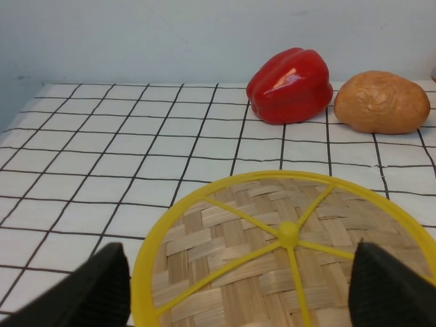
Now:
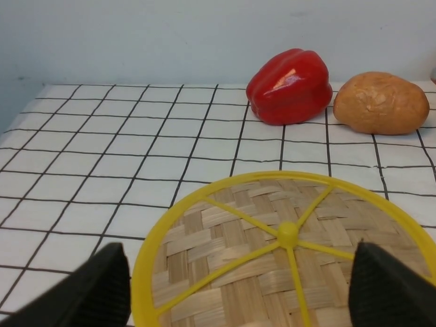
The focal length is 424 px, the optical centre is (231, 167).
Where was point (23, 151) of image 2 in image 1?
[23, 150]
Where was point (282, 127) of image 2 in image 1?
[282, 126]
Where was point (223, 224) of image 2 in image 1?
[223, 224]
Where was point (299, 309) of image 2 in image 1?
[299, 309]
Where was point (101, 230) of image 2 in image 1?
[101, 230]
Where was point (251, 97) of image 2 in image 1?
[252, 96]
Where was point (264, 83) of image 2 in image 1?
[264, 82]
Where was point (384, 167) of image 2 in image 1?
[384, 167]
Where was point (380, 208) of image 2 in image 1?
[380, 207]
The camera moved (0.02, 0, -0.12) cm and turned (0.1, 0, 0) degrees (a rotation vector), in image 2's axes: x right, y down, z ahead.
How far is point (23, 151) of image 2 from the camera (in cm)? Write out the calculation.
Same point in image 1: (23, 150)
Lens distortion: small
With the camera's turn undone = (23, 150) rotated by (-0.1, 0, 0) degrees = (23, 151)
Shift in x = 23 − 23 = 0 px, too small to triangulate
Estimated depth ≈ 44.7 cm
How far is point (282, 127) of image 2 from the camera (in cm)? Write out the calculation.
Same point in image 1: (282, 126)
Lens distortion: small
With the camera's turn undone = (282, 126) rotated by (-0.1, 0, 0) degrees = (282, 127)
Shift in x = 282 − 282 = 0 px, too small to triangulate
Estimated depth ≈ 46.8 cm
